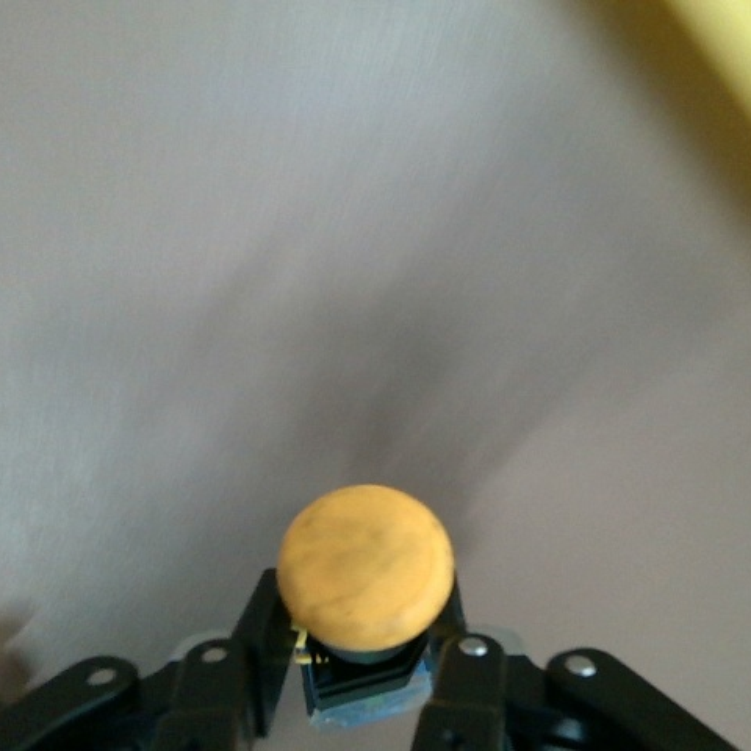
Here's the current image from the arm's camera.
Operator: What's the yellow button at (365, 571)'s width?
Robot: 37mm
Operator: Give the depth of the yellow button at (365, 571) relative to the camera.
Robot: 120mm
